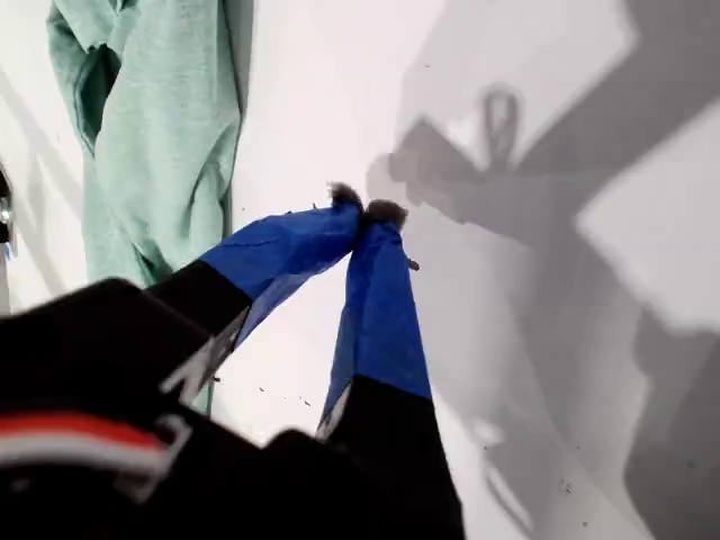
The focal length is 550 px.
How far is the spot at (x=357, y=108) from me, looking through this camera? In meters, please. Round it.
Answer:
0.17 m or so.
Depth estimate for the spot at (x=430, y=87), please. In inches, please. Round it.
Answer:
About 6 in from the camera.
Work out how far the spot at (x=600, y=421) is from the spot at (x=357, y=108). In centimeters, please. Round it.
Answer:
~11 cm
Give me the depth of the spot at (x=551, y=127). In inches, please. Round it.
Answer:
5 in or so.
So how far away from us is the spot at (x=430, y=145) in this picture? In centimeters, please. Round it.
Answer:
Estimated at 15 cm.
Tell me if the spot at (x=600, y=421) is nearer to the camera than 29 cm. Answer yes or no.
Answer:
Yes.
